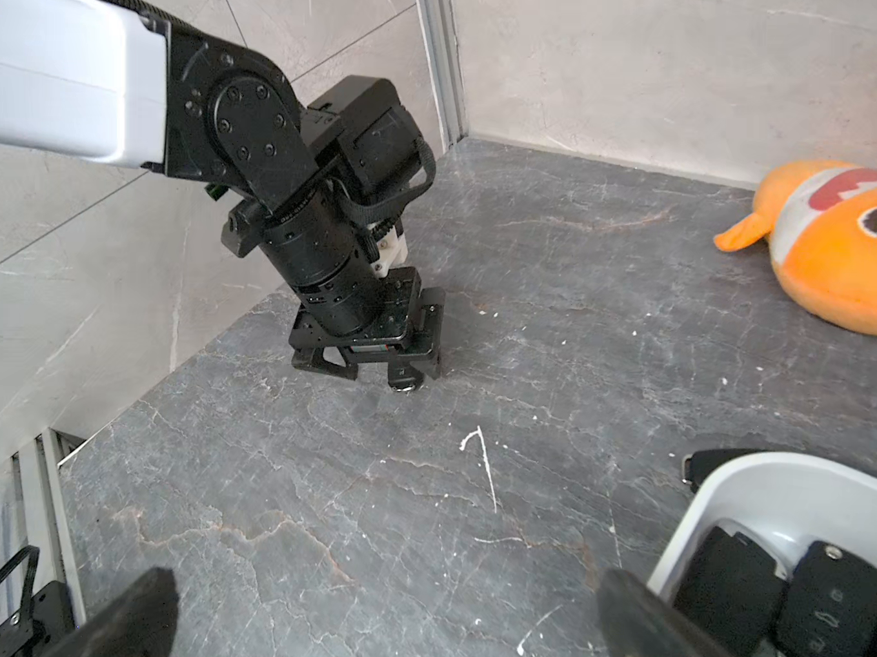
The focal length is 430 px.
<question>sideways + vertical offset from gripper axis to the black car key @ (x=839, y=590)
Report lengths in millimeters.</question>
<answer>232 mm to the right, then 123 mm down</answer>
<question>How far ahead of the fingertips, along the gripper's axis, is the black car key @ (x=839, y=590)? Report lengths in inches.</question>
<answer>3.5 in</answer>
